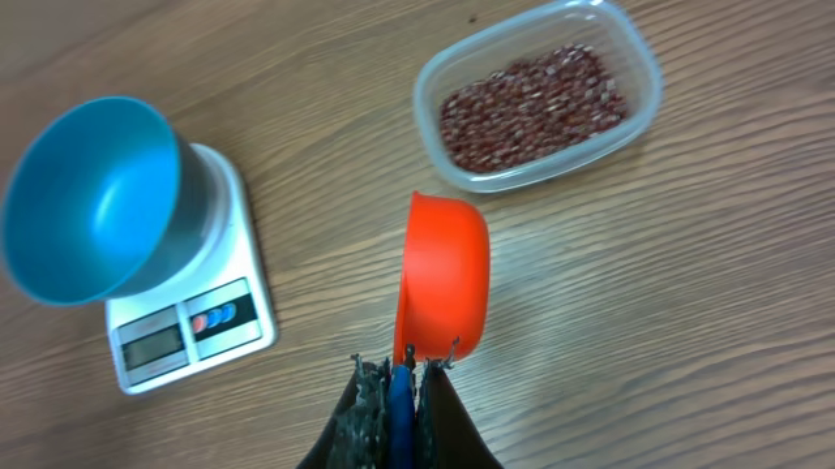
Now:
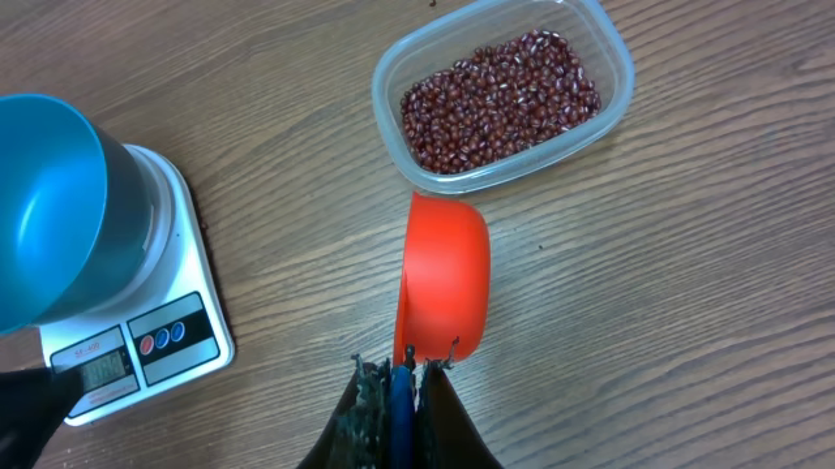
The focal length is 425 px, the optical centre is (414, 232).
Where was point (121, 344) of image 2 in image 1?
[176, 322]
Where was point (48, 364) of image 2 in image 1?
[113, 336]
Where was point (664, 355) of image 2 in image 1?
[688, 356]
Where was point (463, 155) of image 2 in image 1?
[496, 158]
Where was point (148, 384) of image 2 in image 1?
[198, 360]
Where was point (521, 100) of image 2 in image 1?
[552, 109]
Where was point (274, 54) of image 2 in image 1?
[324, 64]
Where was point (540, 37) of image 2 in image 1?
[573, 50]
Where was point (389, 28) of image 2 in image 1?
[430, 41]
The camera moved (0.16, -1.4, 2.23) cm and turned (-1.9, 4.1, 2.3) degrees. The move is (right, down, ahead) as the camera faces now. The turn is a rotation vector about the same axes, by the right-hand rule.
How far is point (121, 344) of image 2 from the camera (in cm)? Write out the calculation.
Match in image 1: (176, 322)
Lens distortion: small
Without the rotation = (176, 322) rotated by (1.9, -4.1, -2.3) degrees = (140, 321)
Shift in y = 321 - 344 = -23 px
Pixels from centre = 321 - 232 = 89 px
Depth = (focal length * move down - pixels from centre * move ahead) / shift = (425 * (-1.4) - 89 * 2.23) / (-23) = (-595 - 198.47) / (-23) = -793.47 / (-23) = 34.5 cm
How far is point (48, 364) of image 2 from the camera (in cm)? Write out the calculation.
Match in image 1: (113, 336)
Lens distortion: small
Without the rotation = (113, 336) rotated by (1.9, -4.1, -2.3) degrees = (72, 340)
Shift in x = 72 - 48 = 24 px
Pixels from centre = 72 - 414 = -342 px
Depth = (focal length * move right - pixels from centre * move ahead) / shift = (425 * 0.16 - (-342) * 2.23) / 24 = (68 - (-762.66)) / 24 = 830.66 / 24 = 34.6 cm
